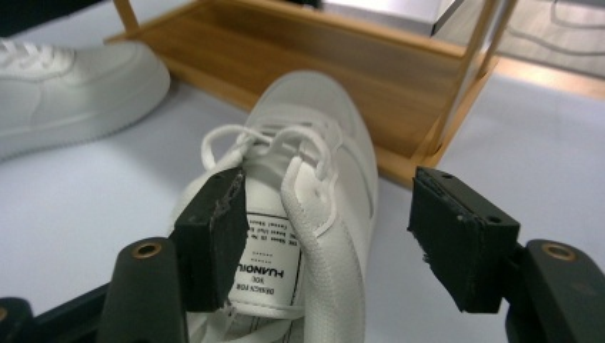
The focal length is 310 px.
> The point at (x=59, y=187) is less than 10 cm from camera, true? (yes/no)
no
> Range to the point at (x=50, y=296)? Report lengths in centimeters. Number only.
20.9
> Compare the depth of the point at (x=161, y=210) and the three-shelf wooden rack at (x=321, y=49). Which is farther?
three-shelf wooden rack at (x=321, y=49)
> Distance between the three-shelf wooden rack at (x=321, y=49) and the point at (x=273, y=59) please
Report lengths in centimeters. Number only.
6.3
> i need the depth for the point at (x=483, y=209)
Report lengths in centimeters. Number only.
7.4
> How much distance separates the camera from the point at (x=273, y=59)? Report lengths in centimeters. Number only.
38.2
